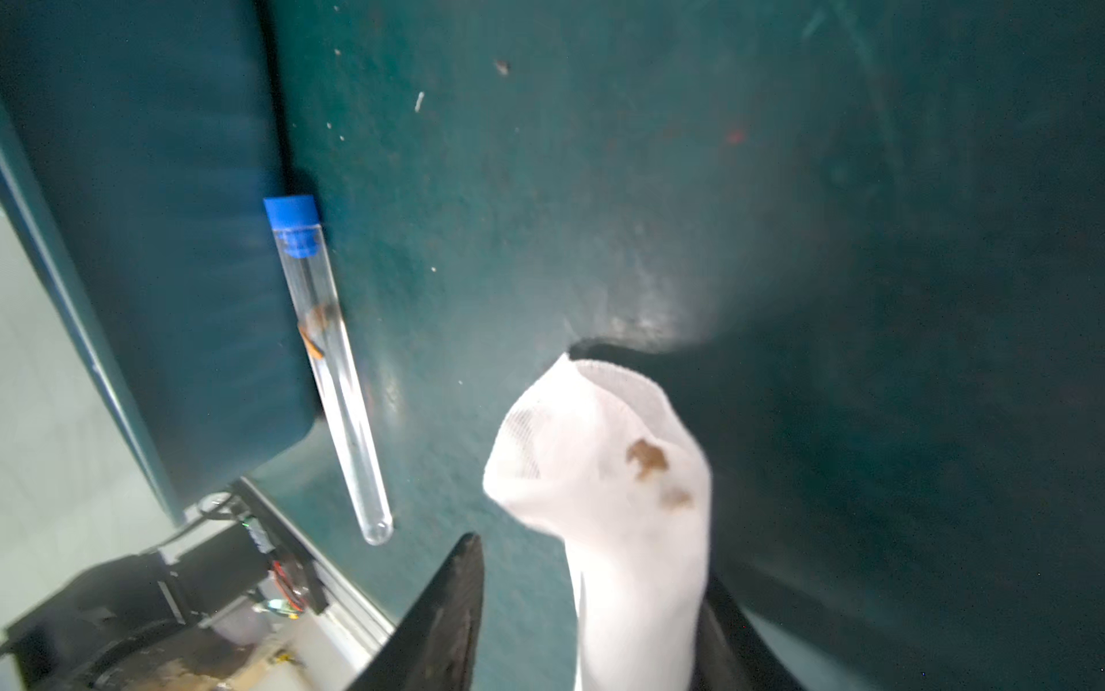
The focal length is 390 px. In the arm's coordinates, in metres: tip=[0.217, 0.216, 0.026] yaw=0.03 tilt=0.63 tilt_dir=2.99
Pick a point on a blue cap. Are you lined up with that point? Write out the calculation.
Blue cap: pixel (293, 212)
Where the gripper would land, going straight down: (618, 514)
Error right in the picture ≈ -0.130 m
Error up in the picture ≈ 0.071 m
Picture right, in the arm's axes = (cos(yaw), sin(yaw)) = (cos(0.03), sin(0.03)) = (1.000, 0.030)
Picture up, in the arm's axes = (-sin(yaw), cos(yaw)) = (-0.030, 1.000)
Move = error right × picture right + error up × picture up = -0.130 × (1.000, 0.030) + 0.071 × (-0.030, 1.000) = (-0.132, 0.067) m
New position = tip + move = (0.217, 0.216) + (-0.132, 0.067) = (0.085, 0.283) m
Distance to move = √((-0.132)² + 0.067²) = 0.148 m
Lined up (within 0.02 m)? 0.148 ≥ 0.02, so no
